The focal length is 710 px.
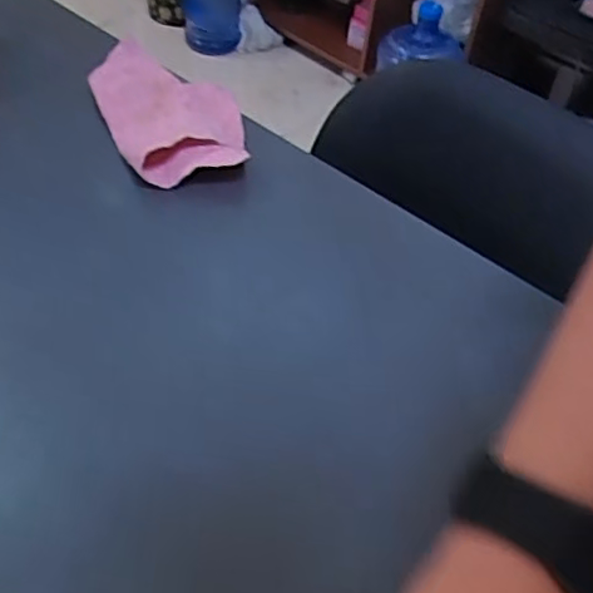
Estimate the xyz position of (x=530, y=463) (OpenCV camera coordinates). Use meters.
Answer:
(0.077, 0.055, 0.233)

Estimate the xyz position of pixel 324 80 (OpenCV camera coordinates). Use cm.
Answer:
(9.8, -76.6, 255.3)

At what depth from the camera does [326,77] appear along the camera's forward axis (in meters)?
2.549

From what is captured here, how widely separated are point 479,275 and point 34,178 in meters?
0.361

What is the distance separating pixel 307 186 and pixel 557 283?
0.363 m

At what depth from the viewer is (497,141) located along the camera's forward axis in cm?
78.1

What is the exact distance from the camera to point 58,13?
0.769 meters

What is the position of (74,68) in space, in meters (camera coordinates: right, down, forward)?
(-0.203, -0.209, 0.661)

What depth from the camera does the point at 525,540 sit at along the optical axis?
21.2cm

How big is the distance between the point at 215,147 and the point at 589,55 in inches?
60.51

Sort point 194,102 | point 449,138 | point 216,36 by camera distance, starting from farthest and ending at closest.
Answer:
point 216,36 → point 449,138 → point 194,102

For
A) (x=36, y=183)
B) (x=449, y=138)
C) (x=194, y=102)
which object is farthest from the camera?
(x=449, y=138)

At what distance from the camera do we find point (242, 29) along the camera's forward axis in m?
2.726

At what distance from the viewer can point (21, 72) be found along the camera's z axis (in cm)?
67.6

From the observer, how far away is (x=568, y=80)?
2.280 metres

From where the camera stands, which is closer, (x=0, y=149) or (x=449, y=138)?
(x=0, y=149)

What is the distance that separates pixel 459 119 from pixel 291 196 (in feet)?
0.943

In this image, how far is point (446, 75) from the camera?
777 mm

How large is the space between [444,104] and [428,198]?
0.103 meters

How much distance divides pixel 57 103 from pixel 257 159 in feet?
0.640

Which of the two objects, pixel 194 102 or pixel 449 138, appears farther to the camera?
pixel 449 138

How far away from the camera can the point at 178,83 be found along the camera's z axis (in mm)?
647

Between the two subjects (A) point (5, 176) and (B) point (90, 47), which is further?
(B) point (90, 47)
